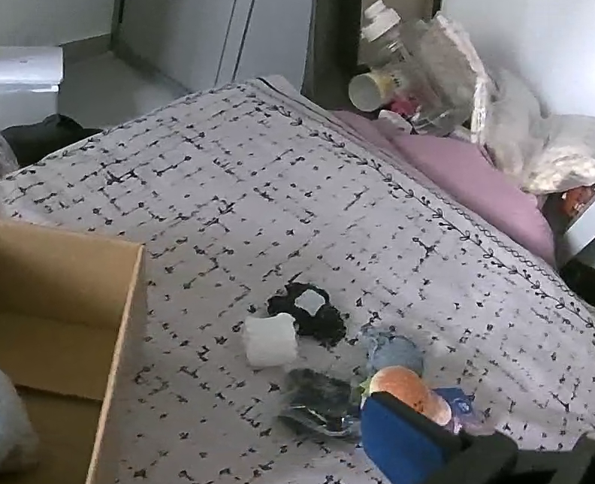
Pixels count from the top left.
Q: What depth would a depth sensor at the camera report for the spot at pixel (80, 68) in meters?
A: 1.513
Q: Please compare the spot at pixel (213, 62) and the spot at pixel (303, 117) and say which is nearer to the camera.
A: spot at pixel (303, 117)
Q: Checking: how far is the spot at pixel (333, 110) from my camera right now in meters?
A: 0.845
